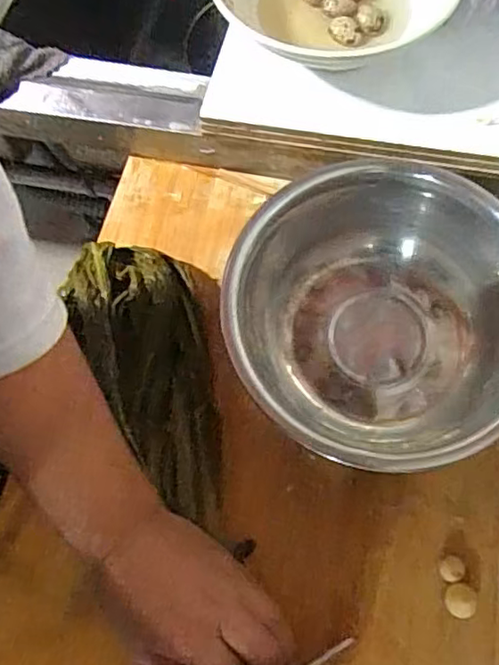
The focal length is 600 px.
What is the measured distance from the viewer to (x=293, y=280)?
1.674 feet

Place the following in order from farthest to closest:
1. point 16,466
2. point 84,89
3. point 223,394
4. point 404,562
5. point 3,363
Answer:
point 84,89 → point 223,394 → point 404,562 → point 16,466 → point 3,363

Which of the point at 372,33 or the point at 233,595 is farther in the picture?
the point at 372,33

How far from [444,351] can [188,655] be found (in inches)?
11.23

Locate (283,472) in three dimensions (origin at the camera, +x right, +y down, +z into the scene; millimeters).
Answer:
(29, 105, 471)

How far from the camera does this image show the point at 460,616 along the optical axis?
414 mm

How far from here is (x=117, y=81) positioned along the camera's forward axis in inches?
22.15

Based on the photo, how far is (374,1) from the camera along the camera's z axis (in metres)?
0.491

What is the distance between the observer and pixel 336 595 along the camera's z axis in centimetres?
43.6

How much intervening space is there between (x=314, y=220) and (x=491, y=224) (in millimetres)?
143

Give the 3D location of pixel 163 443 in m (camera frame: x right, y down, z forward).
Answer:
(-0.063, 0.082, 0.477)

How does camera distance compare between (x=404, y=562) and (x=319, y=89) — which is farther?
(x=319, y=89)

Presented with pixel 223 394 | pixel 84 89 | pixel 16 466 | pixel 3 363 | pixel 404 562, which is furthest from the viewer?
pixel 84 89

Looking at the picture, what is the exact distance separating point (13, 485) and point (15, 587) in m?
0.070

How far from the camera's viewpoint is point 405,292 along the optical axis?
1.668 ft

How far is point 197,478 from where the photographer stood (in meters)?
0.470

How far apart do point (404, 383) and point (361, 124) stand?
227 millimetres

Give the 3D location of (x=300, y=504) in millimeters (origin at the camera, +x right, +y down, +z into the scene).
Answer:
(41, 127, 463)

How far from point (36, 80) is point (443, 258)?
0.409m

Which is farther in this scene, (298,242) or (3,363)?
(298,242)

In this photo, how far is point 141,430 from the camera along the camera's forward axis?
479mm

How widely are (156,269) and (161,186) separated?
12.0cm

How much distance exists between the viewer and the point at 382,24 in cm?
47.1
